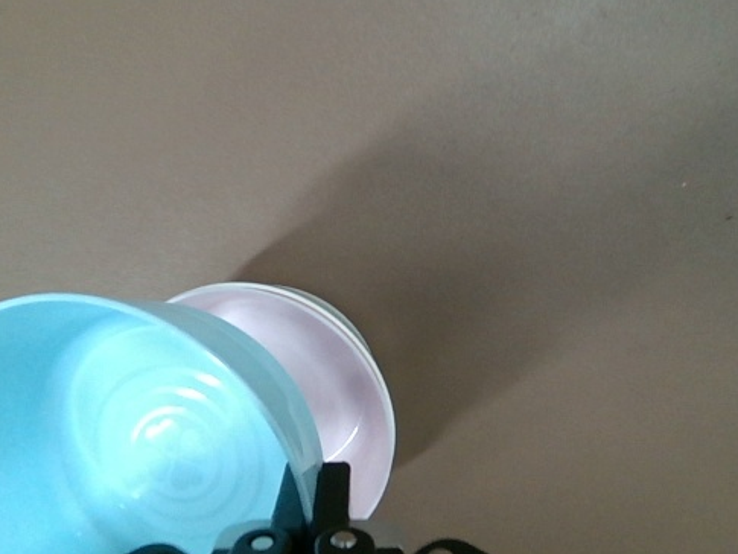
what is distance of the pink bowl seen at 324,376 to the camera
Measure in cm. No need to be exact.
25
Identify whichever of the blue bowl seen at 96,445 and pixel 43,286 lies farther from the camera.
pixel 43,286
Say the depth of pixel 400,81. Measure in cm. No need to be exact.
25
